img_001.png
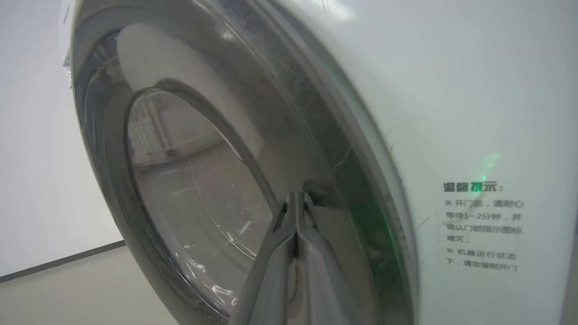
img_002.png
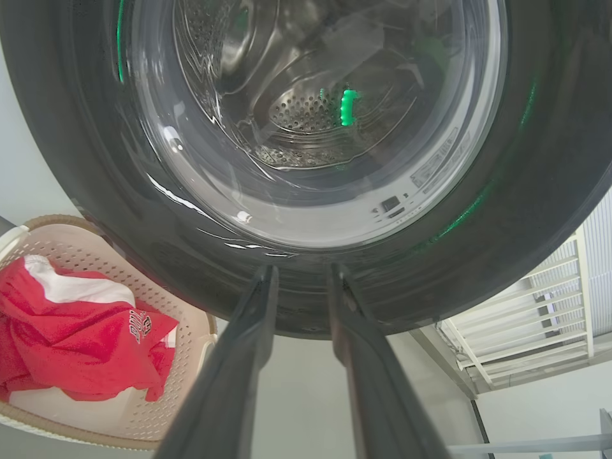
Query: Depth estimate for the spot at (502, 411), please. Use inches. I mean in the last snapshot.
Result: I'd say 83 inches.
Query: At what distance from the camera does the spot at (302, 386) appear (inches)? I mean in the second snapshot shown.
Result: About 37 inches.
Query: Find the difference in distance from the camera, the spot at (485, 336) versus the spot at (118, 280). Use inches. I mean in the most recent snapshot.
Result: Something like 60 inches.
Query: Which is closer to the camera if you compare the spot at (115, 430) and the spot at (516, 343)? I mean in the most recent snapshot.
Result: That would be the spot at (115, 430).
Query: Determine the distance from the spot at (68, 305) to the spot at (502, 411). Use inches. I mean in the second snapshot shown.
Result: 106 inches or so.
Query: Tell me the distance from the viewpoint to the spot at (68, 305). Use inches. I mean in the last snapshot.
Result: Around 15 inches.
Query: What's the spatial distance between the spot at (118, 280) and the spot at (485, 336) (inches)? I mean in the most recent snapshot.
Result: Just about 86 inches.
